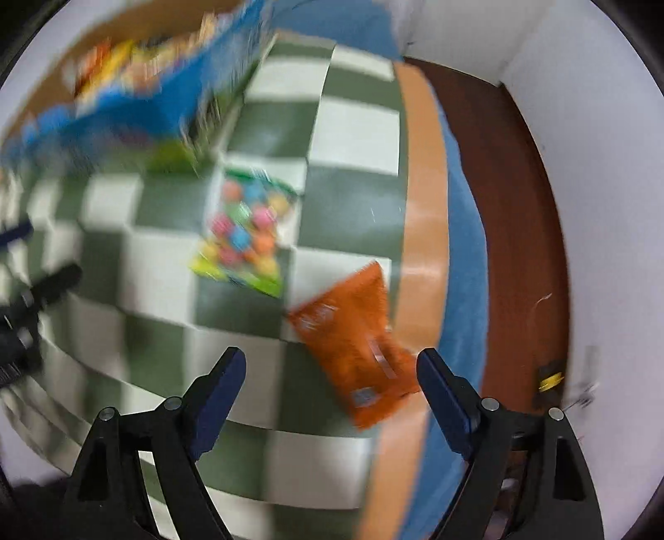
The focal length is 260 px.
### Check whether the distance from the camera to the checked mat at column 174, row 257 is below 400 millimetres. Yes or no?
yes

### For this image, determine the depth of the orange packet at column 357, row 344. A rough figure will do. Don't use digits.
one hundred eighty-four millimetres

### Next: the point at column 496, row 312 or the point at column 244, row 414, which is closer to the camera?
the point at column 244, row 414

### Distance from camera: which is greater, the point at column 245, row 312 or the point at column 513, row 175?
the point at column 513, row 175

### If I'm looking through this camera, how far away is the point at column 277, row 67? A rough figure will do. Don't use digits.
two hundred four millimetres

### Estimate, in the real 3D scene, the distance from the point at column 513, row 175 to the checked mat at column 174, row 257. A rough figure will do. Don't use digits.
one thousand six hundred thirty-four millimetres

